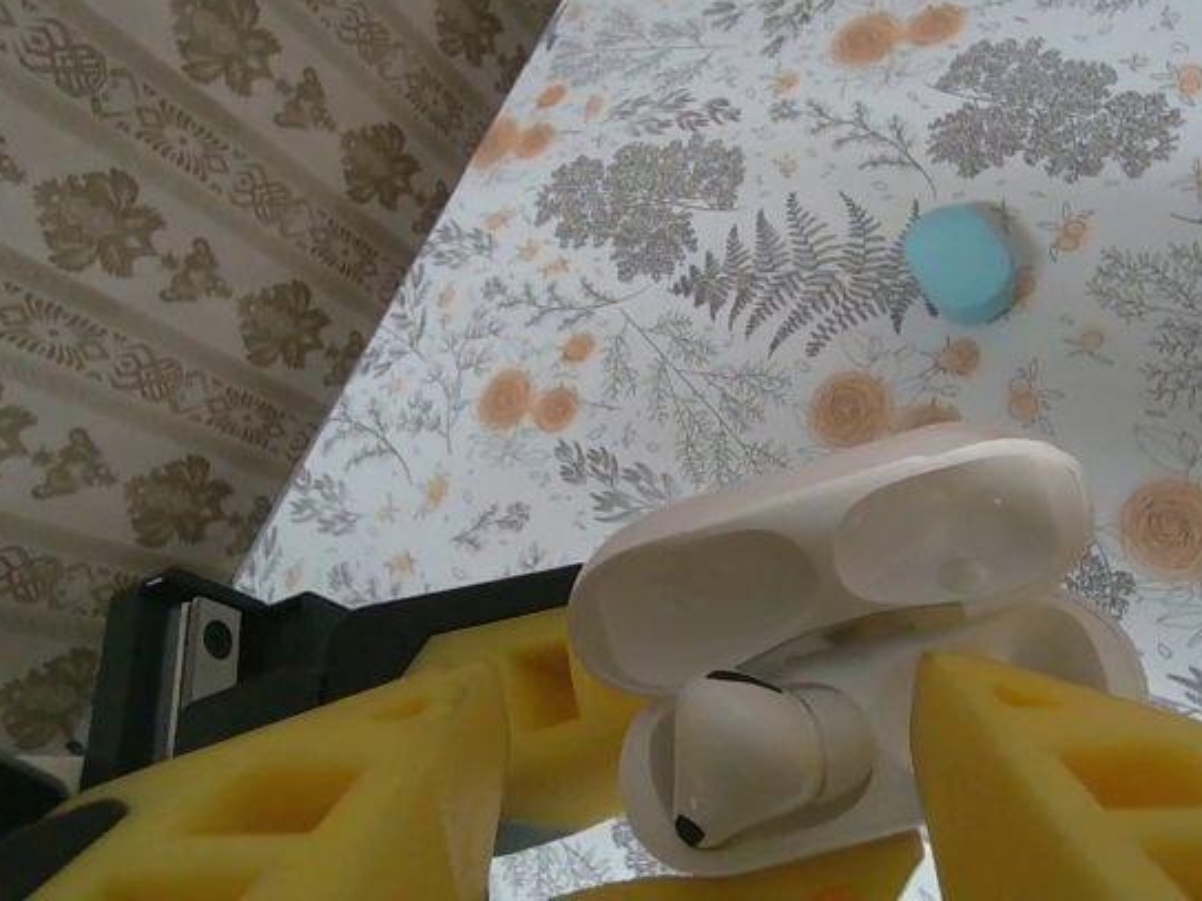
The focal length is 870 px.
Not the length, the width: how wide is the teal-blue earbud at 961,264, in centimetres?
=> 4.3 cm.
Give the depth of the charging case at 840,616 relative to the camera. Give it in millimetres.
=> 97 mm.
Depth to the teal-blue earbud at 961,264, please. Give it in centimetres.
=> 39.7 cm.
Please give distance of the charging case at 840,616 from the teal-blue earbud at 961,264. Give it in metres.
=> 0.327 m.
